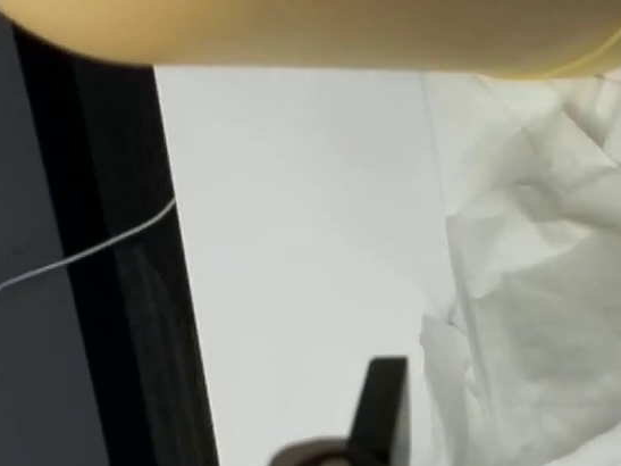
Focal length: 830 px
What's the camera's distance to the surface at 162,236 in centimeters? Return JSON.
Answer: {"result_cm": 155.0}
Is the surface at 429,292 nearer to the camera than the surface at 215,6, or the other way round? Return JSON.
Answer: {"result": "surface at 215,6"}
In this picture, how far from the camera is the surface at 212,93 in centimeters? Return JSON.
Answer: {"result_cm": 39.2}
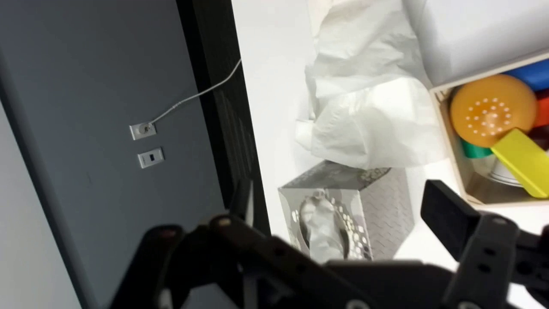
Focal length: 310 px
What's the camera's distance to the surface at 511,227 in centimeters? Return JSON.
Answer: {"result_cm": 11.2}
Is the surface at 273,92 nearer to the camera than the surface at 162,205, or the other way round? Return JSON.
Answer: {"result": "surface at 273,92"}
In this picture, how far from the camera is the surface at 135,219 in centimeters? Return JSON.
Answer: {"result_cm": 147.6}
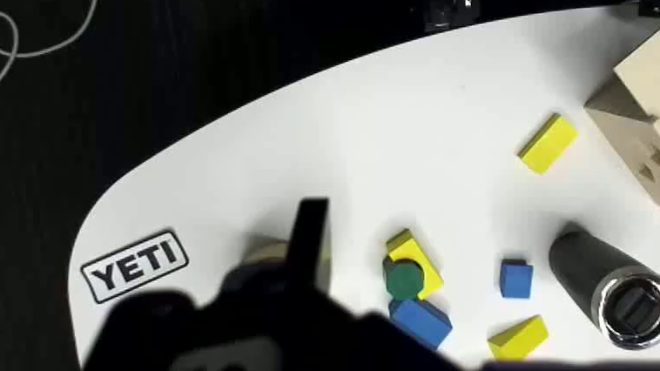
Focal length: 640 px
What's the camera's distance to the surface at 595,345 in centimeters? Return JSON.
Answer: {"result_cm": 69.9}
Is the surface at 102,106 nearer to the camera than the surface at 640,135, or the other way round? Return JSON.
Answer: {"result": "surface at 640,135"}
In this picture, how far from the camera is the surface at 503,289 in centimeters? Return JSON.
Answer: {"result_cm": 65.5}
